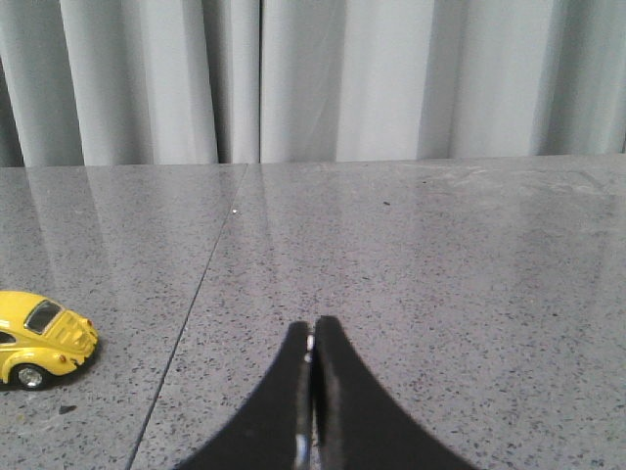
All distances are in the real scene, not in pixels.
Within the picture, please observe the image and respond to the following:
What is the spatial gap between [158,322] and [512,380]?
211mm

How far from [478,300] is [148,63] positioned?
0.523m

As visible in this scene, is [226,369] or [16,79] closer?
[226,369]

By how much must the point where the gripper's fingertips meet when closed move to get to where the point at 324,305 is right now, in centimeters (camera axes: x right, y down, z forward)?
(0.7, 2.3, 21.1)

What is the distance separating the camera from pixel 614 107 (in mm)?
674

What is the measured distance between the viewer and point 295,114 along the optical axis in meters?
0.679

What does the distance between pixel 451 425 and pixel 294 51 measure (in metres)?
0.534

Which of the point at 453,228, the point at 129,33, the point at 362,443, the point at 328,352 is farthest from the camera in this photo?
the point at 129,33

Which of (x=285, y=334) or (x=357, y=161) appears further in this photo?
(x=357, y=161)

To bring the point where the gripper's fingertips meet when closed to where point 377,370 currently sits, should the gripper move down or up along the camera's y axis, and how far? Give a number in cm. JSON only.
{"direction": "down", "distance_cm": 4.8}

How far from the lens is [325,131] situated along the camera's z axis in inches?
27.72

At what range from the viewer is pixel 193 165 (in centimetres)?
68.0

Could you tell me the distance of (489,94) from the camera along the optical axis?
676mm

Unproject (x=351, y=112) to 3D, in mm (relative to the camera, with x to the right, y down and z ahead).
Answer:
(60, -160, 691)

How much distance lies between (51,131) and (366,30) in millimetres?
463

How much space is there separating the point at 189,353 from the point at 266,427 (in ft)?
0.733

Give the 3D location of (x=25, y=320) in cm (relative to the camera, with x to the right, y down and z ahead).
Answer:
(-14.8, 5.0, 25.3)

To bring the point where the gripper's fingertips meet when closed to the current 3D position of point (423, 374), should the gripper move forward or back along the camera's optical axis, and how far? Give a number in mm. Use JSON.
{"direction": "forward", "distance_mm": 143}

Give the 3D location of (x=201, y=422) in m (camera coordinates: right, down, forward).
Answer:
(-0.051, 0.094, 0.231)

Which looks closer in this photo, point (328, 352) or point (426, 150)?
point (328, 352)

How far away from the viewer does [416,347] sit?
283 millimetres

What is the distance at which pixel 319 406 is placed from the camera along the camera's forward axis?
0.293 ft

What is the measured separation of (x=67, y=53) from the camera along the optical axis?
0.669 m

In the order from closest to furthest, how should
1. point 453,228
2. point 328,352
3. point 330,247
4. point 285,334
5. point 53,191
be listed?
point 328,352 → point 285,334 → point 330,247 → point 453,228 → point 53,191

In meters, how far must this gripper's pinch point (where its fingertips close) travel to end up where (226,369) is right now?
0.165

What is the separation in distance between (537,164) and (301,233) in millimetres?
394

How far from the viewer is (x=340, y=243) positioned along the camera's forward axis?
42.4 cm
